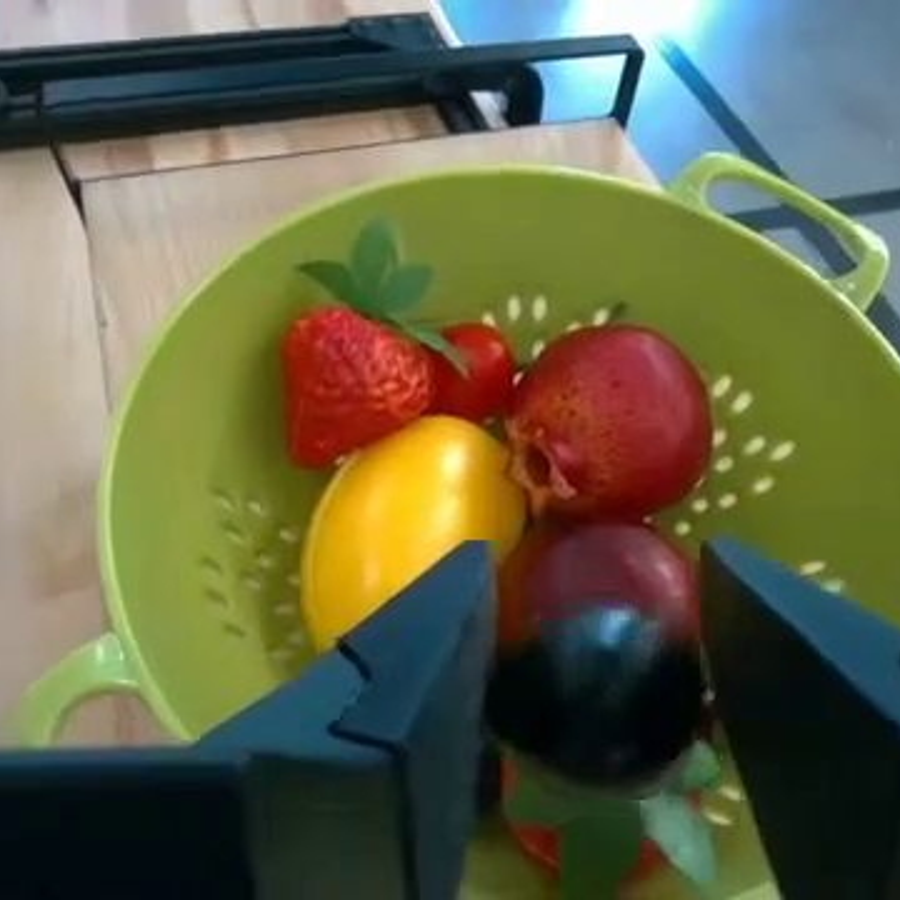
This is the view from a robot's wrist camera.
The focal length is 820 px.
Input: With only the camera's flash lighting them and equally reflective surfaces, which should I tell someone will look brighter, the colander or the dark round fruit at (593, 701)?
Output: the dark round fruit
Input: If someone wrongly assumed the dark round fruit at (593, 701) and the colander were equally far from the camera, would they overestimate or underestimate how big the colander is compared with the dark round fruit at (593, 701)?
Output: underestimate
